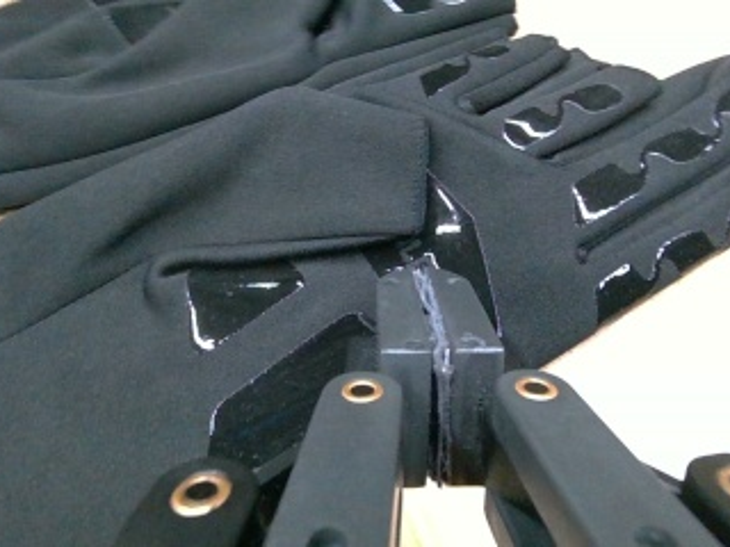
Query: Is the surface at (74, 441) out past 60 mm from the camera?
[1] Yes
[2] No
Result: 1
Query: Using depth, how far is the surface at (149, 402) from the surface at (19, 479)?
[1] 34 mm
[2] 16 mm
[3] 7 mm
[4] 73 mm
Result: 1
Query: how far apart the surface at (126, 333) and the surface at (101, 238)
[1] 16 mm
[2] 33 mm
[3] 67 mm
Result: 2
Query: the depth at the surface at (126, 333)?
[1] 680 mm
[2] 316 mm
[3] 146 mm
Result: 3
